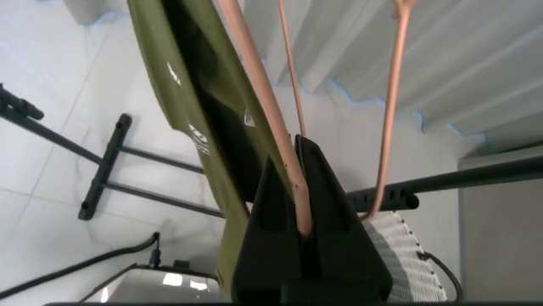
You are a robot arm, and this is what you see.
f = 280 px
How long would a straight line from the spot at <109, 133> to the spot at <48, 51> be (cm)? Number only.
40.7
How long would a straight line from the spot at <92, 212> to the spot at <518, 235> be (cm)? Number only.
159.5
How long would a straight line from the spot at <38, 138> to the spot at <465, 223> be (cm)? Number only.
180.3
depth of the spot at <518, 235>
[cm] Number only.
104.3
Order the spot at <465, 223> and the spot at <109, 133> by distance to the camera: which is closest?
spot at <109, 133>
